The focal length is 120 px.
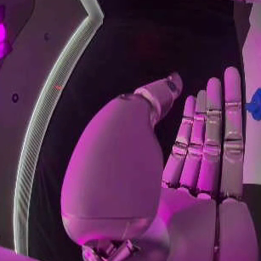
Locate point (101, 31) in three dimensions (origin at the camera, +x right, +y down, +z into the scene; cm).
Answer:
(-34.6, -82.5, 106.3)

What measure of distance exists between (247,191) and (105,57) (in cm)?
102.8

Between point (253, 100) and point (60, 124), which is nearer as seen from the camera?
point (253, 100)

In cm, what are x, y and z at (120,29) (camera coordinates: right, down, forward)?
(-12.3, -72.0, 89.8)

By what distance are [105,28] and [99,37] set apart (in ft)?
0.383

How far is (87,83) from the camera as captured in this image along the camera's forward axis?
881 millimetres

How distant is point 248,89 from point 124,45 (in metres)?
0.824

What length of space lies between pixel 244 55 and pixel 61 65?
4.605 ft

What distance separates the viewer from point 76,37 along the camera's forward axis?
1104 millimetres

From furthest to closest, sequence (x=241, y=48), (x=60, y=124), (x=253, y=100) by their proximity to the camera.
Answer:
(x=60, y=124) → (x=241, y=48) → (x=253, y=100)

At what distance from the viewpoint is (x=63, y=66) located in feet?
3.424

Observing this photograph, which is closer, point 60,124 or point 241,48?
point 241,48

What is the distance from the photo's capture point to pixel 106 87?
2.494 ft

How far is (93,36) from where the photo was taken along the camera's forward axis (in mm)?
1111

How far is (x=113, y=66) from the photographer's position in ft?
2.576

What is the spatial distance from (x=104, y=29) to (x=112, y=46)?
1.255ft

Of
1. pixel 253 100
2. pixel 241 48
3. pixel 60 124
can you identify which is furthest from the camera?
pixel 60 124

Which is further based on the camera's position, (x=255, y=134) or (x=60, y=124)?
(x=60, y=124)

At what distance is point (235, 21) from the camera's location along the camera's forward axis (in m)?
0.262

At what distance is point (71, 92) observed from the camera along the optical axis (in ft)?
3.162

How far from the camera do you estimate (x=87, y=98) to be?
82.6cm

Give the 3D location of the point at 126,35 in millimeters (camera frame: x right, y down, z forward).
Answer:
(-51, -608, 819)

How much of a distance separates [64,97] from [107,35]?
612 millimetres
